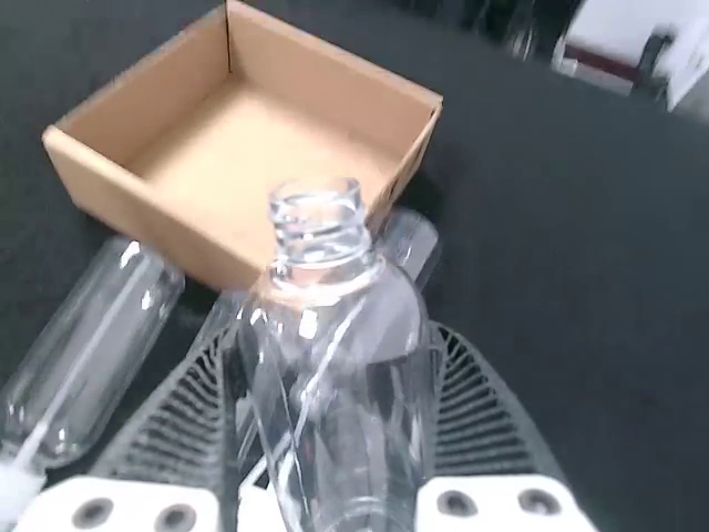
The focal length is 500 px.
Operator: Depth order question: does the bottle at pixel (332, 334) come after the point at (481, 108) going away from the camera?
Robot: No.
